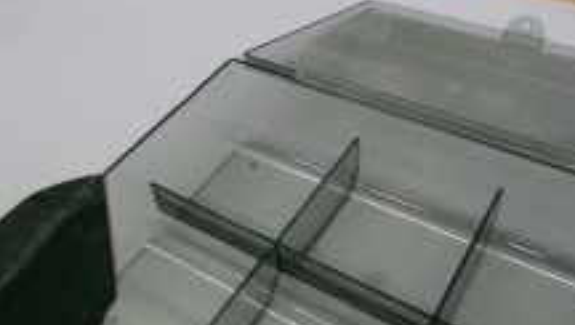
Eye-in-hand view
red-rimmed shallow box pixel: No red-rimmed shallow box in view
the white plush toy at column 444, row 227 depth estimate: No white plush toy in view
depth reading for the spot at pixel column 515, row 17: 320 mm
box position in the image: column 382, row 243
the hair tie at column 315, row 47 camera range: Hair tie not found
